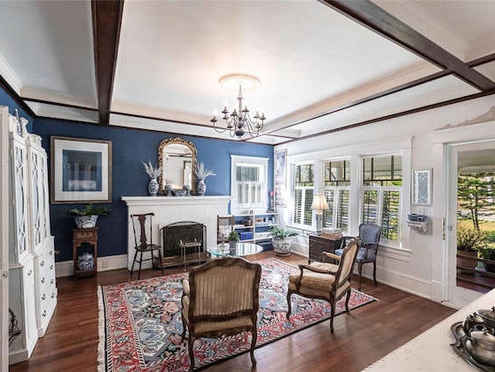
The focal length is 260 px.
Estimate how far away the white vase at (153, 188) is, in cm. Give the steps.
Opposite edges: (154, 178), (152, 196)
Actual span ≈ 34.7 cm
Apparent span = √((154 - 152)² + (196 - 178)²) = 18 px
Distance = focal length · actual span / apparent span = 260 · 34.7 / 18 = 501.2 cm
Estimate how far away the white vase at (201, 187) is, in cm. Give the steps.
Opposite edges: (201, 179), (201, 195)
Actual span ≈ 34.5 cm
Apparent span = 195 - 179 = 16 px
Distance = focal length · actual span / apparent span = 260 · 34.5 / 16 = 560.6 cm
